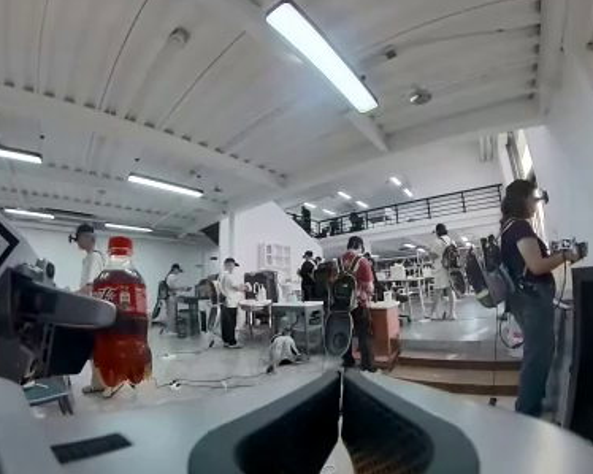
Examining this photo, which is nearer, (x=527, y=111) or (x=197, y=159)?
(x=527, y=111)

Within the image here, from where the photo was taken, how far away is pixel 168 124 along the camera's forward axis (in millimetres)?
2588

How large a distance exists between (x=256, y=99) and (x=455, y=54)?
188.8 centimetres

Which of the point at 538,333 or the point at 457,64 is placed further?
the point at 457,64

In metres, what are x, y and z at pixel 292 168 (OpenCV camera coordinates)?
(-0.079, -1.088, 3.811)

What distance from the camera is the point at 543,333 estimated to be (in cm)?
85.6

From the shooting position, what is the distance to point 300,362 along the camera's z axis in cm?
289.1

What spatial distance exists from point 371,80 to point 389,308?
2.317 m

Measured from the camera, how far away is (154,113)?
237.3 cm

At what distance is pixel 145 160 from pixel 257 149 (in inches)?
67.10

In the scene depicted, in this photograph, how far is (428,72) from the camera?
1731 mm

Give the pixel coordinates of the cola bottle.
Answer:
(119, 317)

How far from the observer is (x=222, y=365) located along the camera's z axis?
299.5 cm

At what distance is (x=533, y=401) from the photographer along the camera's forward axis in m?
0.838

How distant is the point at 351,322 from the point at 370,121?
2.200m

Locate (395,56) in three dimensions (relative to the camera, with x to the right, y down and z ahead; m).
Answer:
(0.752, -1.531, 1.631)

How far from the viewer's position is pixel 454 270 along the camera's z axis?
3.157 metres

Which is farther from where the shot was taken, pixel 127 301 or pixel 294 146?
pixel 294 146
